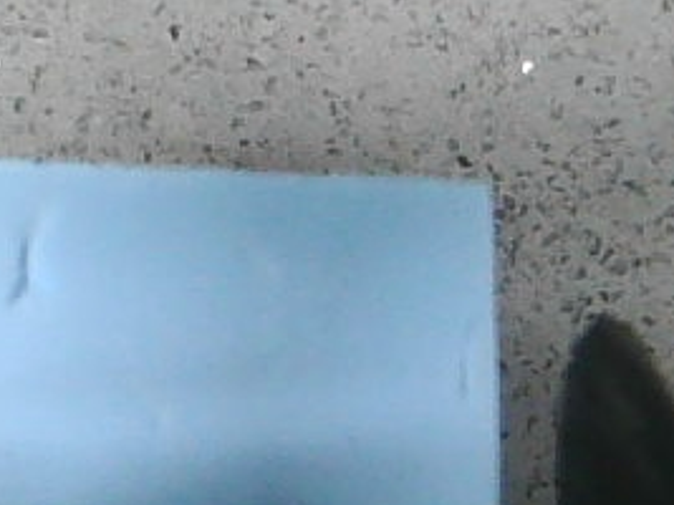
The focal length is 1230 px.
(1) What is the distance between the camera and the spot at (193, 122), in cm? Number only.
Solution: 23.3
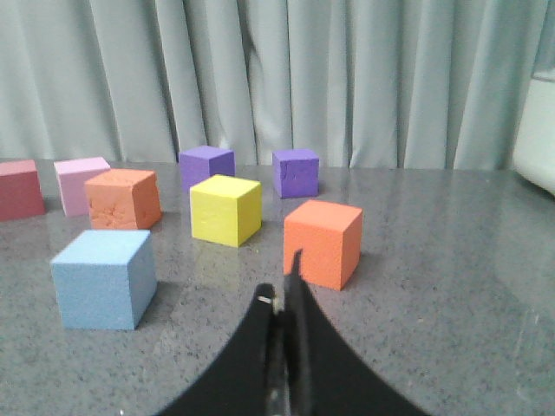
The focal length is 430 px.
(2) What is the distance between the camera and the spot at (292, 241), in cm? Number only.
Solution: 40.5
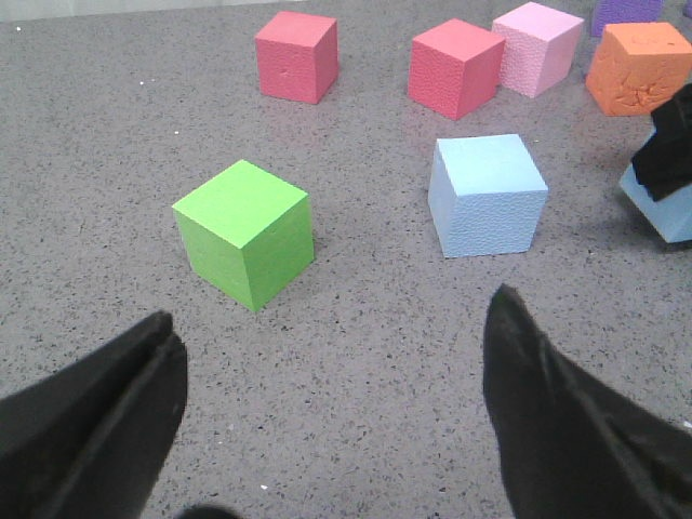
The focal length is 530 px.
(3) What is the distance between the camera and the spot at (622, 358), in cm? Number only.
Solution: 31.5
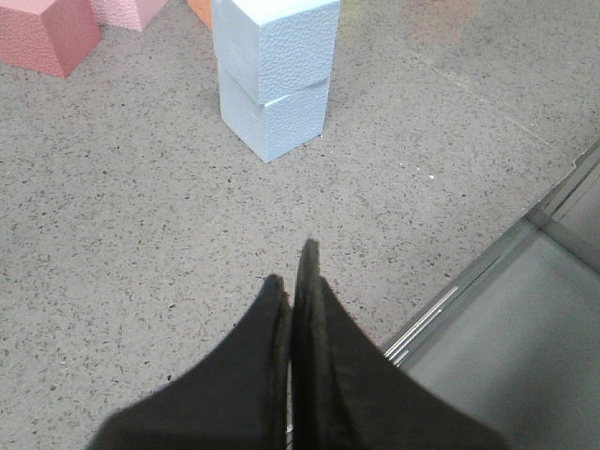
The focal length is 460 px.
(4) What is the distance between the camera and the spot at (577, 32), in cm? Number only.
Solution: 49.3
